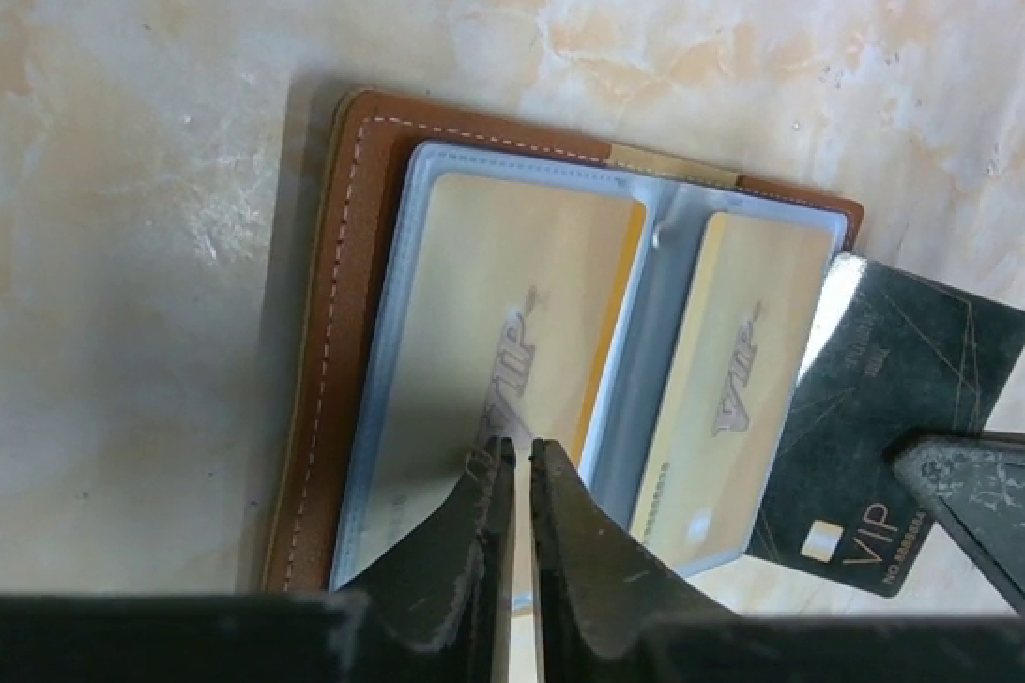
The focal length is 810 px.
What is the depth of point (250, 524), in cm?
13.0
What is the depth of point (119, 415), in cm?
11.1
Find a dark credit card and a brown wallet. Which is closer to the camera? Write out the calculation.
Dark credit card: at (913, 349), depth: about 20.6 cm
Brown wallet: at (387, 121), depth: about 11.8 cm
Comparison: 11.8 < 20.6
Closer to the camera: brown wallet
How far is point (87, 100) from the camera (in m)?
0.097
